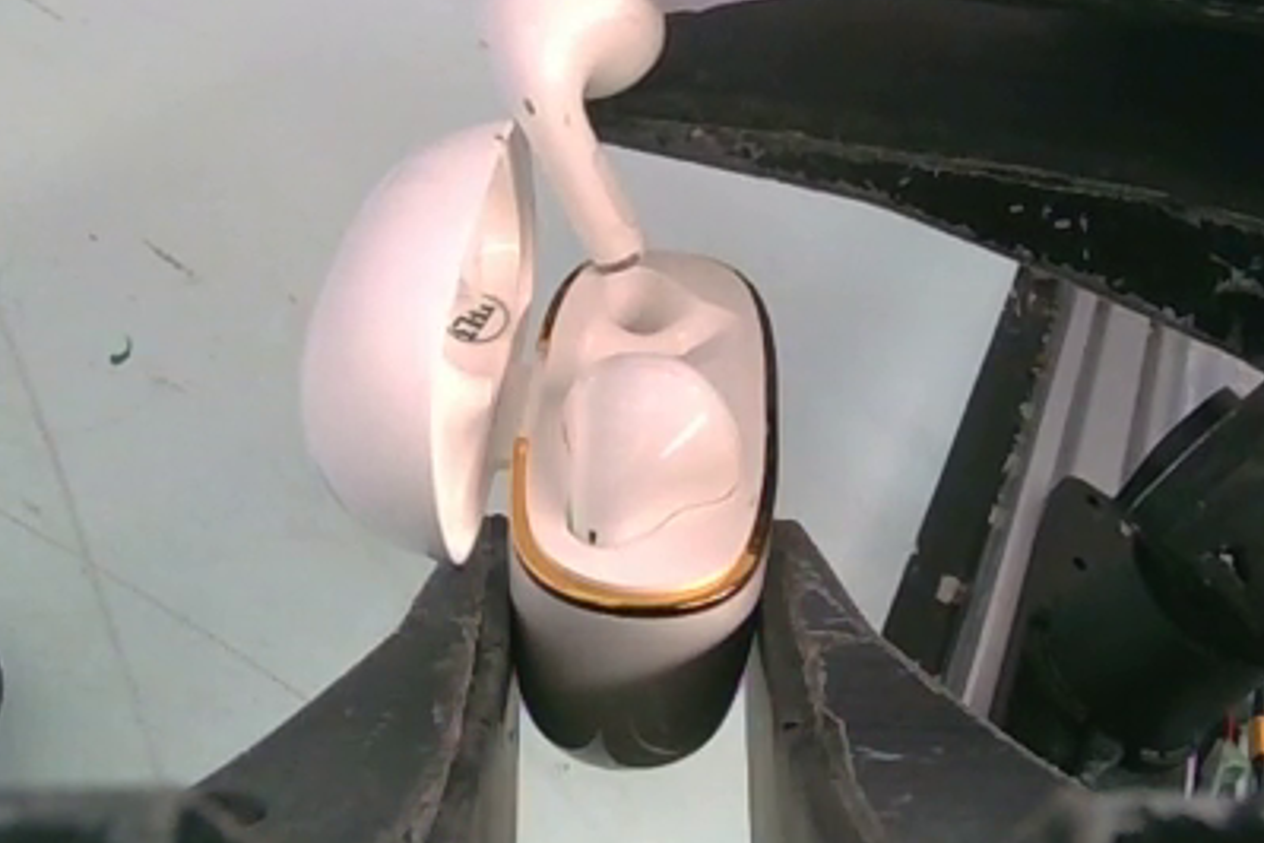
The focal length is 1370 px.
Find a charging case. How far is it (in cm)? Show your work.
Location: (612, 404)
Endpoints: (372, 197), (745, 620)
Size in pixels = sqrt((745 - 372)**2 + (620 - 197)**2) = 564 px
Real size ~ 4.7 cm
Distance = focal length * real size / size in pixels = 1370 * 4.7 / 564 = 11.4 cm
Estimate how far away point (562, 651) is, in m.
0.111
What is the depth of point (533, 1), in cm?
12.9
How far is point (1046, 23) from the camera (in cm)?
14.3
